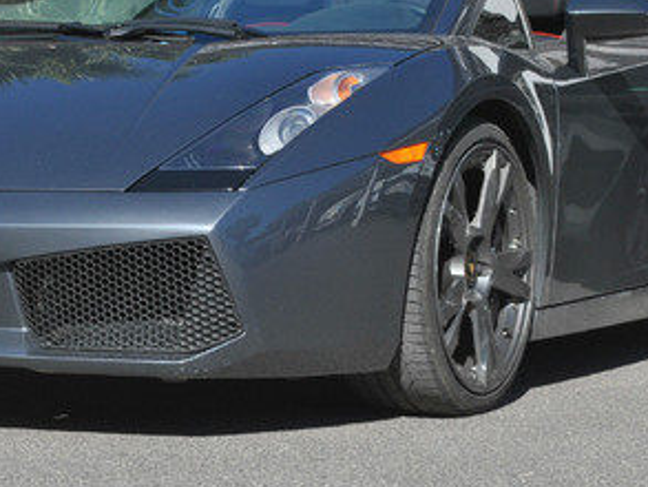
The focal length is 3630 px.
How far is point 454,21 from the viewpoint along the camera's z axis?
8.33 m

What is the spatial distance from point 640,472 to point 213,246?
0.95 metres

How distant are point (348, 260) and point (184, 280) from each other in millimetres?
390

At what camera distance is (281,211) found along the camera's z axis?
7107 mm

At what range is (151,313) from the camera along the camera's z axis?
712 centimetres

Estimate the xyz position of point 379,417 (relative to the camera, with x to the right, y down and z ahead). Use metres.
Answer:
(0.12, 0.38, 7.93)

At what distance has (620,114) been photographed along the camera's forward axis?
8.99 metres

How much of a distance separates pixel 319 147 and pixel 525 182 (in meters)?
1.12

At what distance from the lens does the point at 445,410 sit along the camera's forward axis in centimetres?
791

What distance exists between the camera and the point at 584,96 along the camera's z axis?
8.75m

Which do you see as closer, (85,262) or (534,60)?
(85,262)

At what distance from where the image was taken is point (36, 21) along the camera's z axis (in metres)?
8.72

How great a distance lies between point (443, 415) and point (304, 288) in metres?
0.87

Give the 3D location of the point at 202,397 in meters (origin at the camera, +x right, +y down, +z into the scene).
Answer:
(-0.28, 0.35, 8.35)

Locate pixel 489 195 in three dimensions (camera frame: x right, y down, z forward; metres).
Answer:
(0.37, -0.11, 8.05)

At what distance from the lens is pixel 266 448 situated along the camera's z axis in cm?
732

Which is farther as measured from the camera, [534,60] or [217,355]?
[534,60]

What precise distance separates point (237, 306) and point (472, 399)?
1.05 meters

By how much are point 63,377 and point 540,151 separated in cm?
129

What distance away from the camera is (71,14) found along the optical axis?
8846 mm

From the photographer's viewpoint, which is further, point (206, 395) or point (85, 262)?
point (206, 395)
